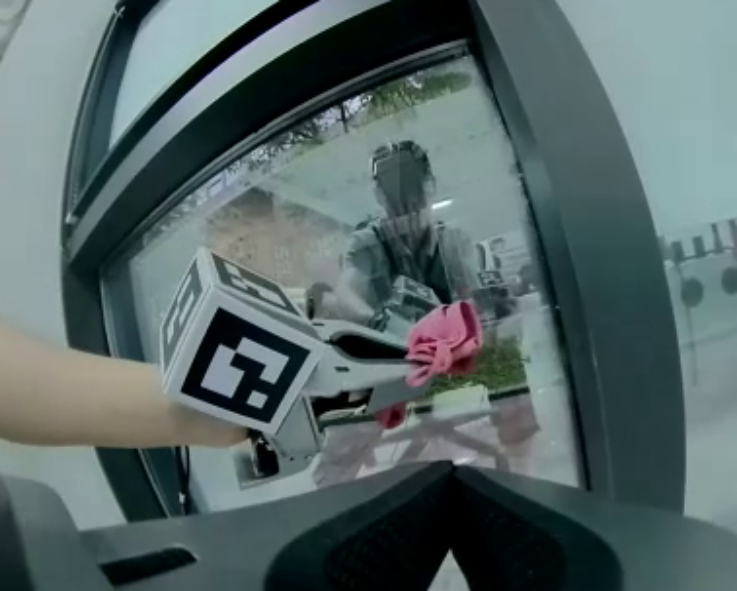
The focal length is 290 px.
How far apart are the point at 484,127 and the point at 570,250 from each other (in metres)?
0.21

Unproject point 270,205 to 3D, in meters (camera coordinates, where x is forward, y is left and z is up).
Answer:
(0.460, 0.154, 0.136)

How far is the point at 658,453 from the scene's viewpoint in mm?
121

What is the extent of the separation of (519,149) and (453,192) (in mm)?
103

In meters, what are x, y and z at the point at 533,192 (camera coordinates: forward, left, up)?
(0.220, -0.136, 0.094)

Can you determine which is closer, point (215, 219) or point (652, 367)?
point (652, 367)

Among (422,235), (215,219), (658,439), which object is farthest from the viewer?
(215,219)

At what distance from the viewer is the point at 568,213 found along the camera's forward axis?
15.6 centimetres

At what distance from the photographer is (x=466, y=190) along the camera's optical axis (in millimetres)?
314

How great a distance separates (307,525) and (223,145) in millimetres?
487

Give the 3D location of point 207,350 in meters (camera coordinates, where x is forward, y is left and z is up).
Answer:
(0.134, 0.074, -0.023)

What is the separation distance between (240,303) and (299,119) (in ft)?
1.18

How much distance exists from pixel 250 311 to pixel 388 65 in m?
0.34

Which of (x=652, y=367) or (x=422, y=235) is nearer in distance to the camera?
(x=652, y=367)

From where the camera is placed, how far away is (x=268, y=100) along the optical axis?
0.35 meters

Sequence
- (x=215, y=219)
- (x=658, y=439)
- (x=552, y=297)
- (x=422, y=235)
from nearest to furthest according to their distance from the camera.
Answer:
(x=658, y=439) → (x=552, y=297) → (x=422, y=235) → (x=215, y=219)

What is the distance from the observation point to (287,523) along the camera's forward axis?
6.3 cm

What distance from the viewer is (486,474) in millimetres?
85

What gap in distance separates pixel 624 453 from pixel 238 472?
0.906ft

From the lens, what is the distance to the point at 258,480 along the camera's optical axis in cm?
19.5

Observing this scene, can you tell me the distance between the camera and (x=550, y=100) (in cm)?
15.9

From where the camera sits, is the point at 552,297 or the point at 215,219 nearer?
the point at 552,297

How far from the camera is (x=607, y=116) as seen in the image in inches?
5.60
